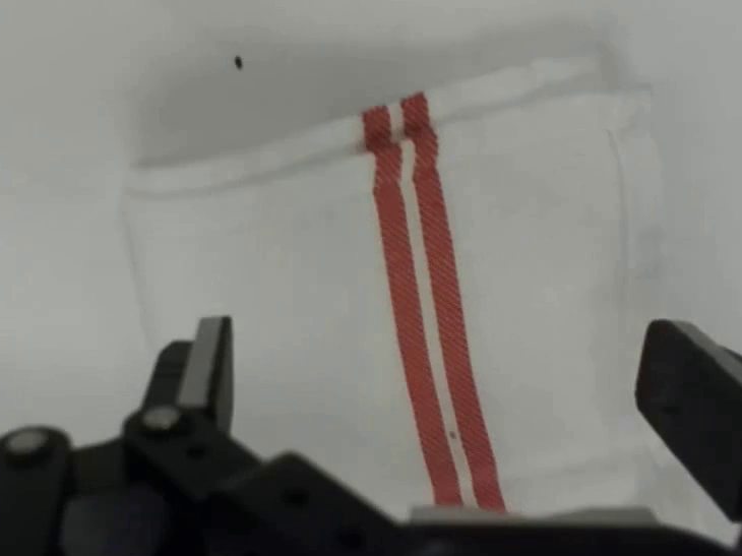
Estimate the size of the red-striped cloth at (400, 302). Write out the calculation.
Actual size ≈ 18.4 cm
Opposite edges: (148, 329), (655, 275)
Size in the image = √((655 - 148)² + (329 - 275)²) = 510 px
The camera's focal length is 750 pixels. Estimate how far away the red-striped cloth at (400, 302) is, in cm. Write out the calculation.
Depth = focal length × actual size / size in the image = 750 × 18.4 / 510 = 27.1 cm
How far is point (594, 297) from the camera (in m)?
0.27
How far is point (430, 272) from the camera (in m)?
0.26
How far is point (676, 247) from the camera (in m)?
0.28
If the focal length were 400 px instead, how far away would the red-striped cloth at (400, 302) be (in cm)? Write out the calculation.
Depth = focal length × actual size / size in the image = 400 × 18.4 / 510 = 14.4 cm
